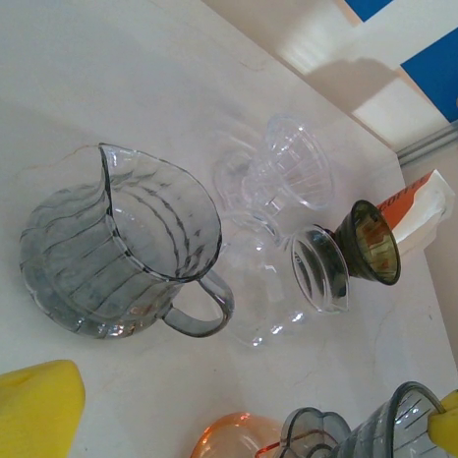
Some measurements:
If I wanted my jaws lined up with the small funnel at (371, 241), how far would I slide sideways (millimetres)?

126 to the right

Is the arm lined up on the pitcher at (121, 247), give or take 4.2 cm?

No.

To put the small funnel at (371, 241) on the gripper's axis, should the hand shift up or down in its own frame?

down

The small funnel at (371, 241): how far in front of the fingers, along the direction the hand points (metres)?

0.370

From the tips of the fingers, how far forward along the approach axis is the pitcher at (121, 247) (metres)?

0.104

